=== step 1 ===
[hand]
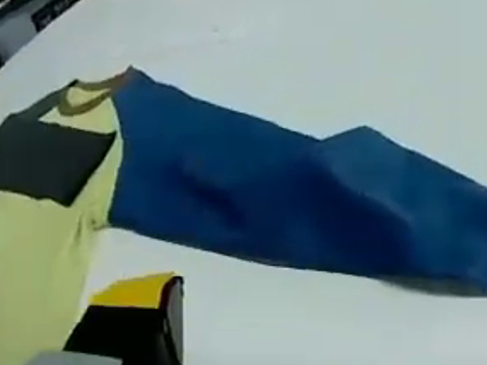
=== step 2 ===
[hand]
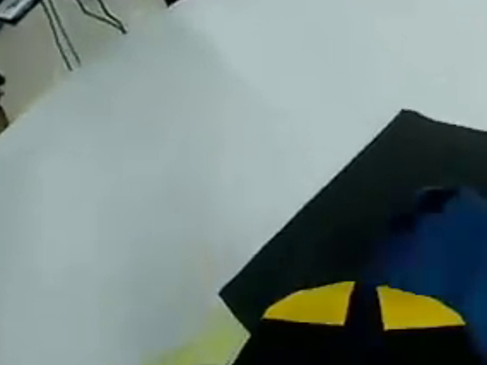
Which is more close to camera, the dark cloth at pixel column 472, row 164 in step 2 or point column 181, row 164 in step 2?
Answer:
dark cloth at pixel column 472, row 164 in step 2
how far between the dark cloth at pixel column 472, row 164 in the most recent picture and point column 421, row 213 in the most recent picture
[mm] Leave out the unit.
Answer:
43
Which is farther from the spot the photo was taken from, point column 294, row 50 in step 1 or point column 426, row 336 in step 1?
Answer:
point column 294, row 50 in step 1
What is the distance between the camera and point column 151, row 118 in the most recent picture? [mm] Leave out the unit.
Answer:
303
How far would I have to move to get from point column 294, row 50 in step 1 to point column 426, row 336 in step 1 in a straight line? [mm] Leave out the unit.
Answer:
309
